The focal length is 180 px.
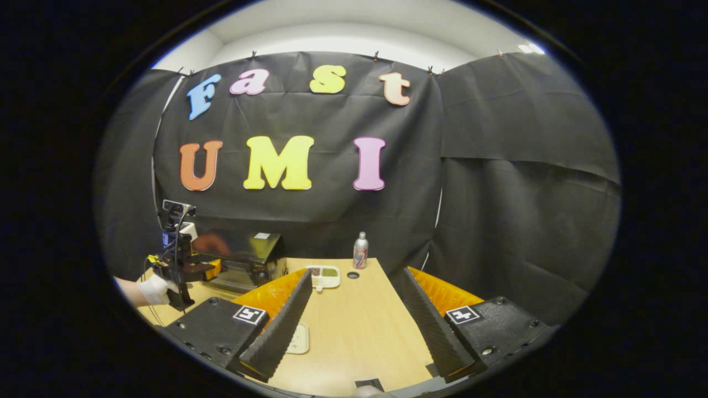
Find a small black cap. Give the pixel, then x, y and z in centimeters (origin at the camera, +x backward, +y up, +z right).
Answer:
(353,275), at (-68.3, -34.1, -0.9)

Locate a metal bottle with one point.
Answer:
(360, 250)

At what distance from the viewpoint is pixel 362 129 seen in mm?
824

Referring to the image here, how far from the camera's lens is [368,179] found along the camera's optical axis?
2.824 feet

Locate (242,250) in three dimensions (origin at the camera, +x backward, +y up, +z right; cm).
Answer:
(-46.8, -17.2, -36.6)

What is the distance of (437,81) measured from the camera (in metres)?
0.826

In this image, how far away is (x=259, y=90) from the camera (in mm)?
668

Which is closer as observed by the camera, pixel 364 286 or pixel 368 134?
pixel 364 286

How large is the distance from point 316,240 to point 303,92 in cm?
90.5

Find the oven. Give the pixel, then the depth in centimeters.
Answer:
(246,249), 47.9 centimeters

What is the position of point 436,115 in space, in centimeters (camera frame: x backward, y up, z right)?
(-85.8, 60.5, 49.3)

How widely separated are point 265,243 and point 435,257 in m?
0.914

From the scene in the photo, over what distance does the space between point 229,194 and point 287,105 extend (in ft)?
1.951

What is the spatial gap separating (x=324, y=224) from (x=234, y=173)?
22.16 inches

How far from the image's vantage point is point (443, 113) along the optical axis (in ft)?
2.767

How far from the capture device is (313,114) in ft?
2.524

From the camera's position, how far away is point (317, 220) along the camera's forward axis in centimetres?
85.8

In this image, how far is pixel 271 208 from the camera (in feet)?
2.653

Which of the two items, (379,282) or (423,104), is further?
(423,104)

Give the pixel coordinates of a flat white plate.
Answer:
(300,338)

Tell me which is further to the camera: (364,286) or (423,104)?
(423,104)
